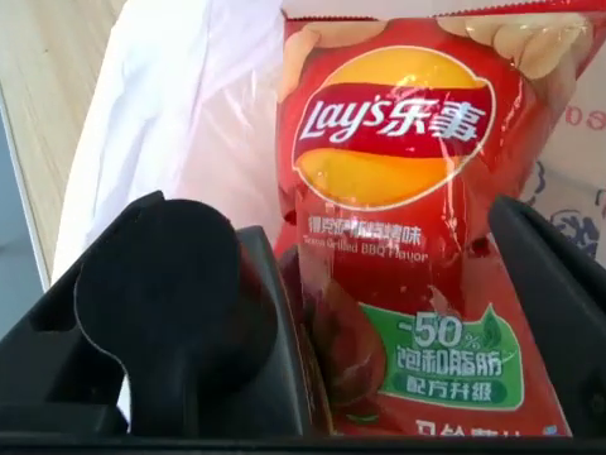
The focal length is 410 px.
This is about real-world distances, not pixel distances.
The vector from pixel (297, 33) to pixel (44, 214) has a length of 8.7 inches.
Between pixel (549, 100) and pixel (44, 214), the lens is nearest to pixel (549, 100).
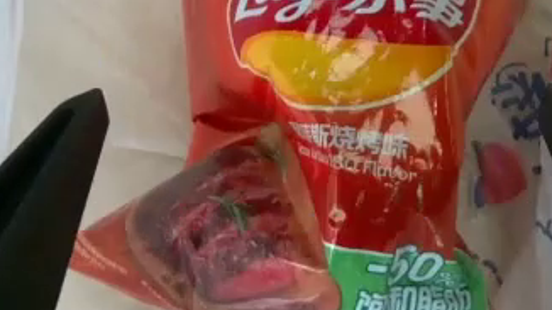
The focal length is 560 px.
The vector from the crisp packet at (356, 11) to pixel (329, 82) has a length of 0.8 inches.
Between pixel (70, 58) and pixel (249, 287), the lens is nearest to pixel (249, 287).
